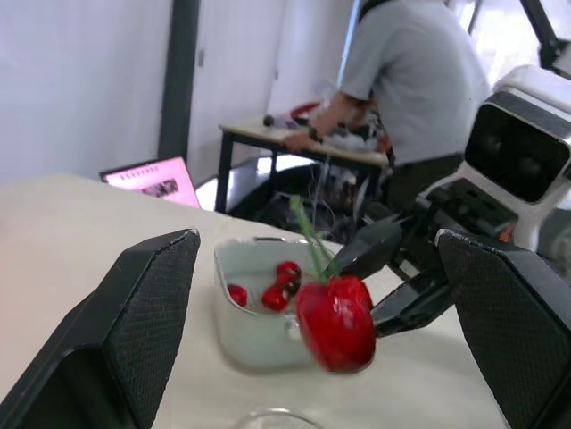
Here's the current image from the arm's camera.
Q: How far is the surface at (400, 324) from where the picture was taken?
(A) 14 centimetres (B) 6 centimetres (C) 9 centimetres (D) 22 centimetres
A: A
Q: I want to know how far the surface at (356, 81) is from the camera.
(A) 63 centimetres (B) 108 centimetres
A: B
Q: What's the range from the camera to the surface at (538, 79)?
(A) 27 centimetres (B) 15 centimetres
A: B
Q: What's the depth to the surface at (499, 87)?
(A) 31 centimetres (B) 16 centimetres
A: B
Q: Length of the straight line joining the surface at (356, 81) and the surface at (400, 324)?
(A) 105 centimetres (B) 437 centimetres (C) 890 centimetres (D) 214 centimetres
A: A
